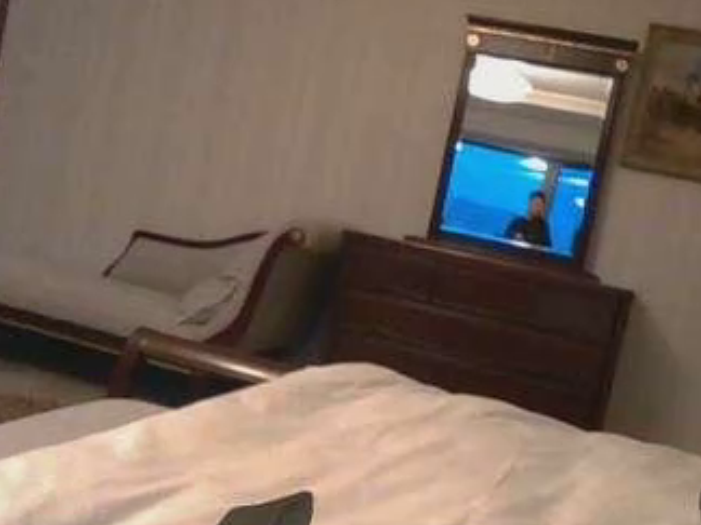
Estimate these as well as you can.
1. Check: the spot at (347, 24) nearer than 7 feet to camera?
no
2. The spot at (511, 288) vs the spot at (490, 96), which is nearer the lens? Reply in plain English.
From the camera's viewpoint, the closer of the spot at (511, 288) and the spot at (490, 96) is the spot at (511, 288).
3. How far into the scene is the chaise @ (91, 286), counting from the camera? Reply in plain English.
Looking through the camera, the chaise @ (91, 286) is about 12.3 feet away.
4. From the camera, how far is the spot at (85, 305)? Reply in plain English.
The camera is separated from the spot at (85, 305) by 11.6 feet.
